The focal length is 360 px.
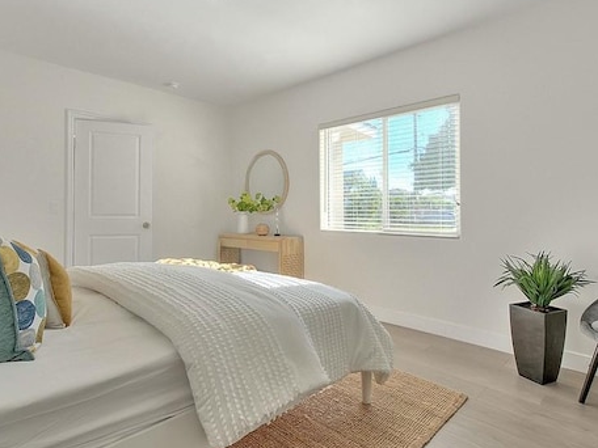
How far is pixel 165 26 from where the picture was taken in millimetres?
2627

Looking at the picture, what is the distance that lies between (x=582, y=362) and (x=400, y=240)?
143cm

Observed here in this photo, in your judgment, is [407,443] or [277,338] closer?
[277,338]

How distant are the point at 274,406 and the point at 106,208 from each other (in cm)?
324

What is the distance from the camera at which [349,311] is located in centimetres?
171

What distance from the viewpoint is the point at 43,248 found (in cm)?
334

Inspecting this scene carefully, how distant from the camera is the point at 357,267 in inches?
140

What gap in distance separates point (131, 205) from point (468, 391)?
11.4 ft

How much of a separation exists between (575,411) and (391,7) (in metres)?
2.57

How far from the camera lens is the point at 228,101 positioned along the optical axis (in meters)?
4.50

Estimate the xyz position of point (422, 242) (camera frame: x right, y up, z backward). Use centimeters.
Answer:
(104, -15, -310)

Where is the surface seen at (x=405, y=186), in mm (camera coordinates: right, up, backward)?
(942, 337, -3221)

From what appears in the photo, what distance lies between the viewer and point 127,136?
378cm

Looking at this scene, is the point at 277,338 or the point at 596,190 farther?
the point at 596,190

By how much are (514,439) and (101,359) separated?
1734 mm

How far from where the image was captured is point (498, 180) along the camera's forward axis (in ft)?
8.82

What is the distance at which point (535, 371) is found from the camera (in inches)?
86.1

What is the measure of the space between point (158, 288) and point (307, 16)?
6.95 feet

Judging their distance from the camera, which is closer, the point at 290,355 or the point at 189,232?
the point at 290,355

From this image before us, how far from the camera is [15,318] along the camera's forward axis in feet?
3.49

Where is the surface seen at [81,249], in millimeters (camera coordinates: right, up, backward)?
(-2169, -249, -3560)

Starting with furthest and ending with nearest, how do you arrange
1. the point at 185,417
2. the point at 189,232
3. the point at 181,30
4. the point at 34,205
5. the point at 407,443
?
the point at 189,232, the point at 34,205, the point at 181,30, the point at 407,443, the point at 185,417

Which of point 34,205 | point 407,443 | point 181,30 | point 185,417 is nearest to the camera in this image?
point 185,417
